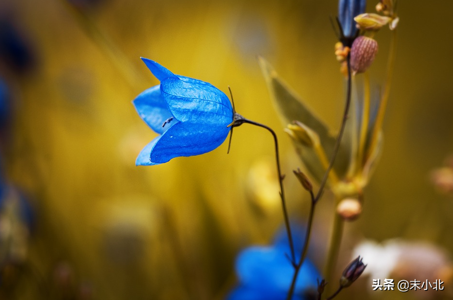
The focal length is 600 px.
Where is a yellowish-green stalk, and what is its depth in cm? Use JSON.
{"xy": [384, 94], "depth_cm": 13.5}
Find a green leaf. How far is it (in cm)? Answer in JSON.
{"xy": [306, 117], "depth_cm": 13.8}
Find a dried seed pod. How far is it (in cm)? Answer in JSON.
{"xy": [362, 54], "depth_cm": 12.0}
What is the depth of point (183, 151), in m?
0.120
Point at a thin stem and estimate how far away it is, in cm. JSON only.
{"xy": [339, 133], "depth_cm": 12.7}
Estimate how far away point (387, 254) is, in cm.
17.2
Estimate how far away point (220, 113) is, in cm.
12.2
